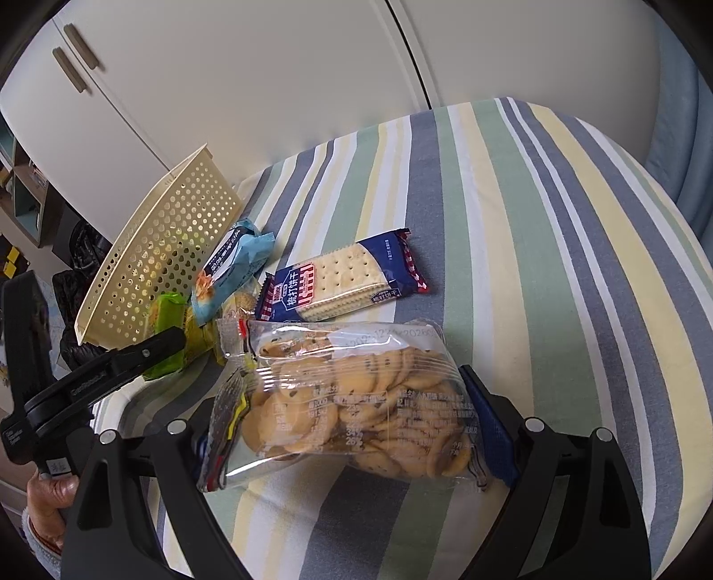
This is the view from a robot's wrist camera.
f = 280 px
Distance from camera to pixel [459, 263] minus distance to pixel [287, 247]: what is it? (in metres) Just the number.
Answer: -0.080
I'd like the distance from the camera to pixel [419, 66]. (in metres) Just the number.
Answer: 0.231
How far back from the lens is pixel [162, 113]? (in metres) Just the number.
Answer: 0.277
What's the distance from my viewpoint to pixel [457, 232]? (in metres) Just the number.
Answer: 0.178
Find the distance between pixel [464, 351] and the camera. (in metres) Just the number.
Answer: 0.135
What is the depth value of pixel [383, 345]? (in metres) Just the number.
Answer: 0.099
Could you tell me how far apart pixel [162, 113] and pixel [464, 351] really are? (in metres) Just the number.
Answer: 0.500
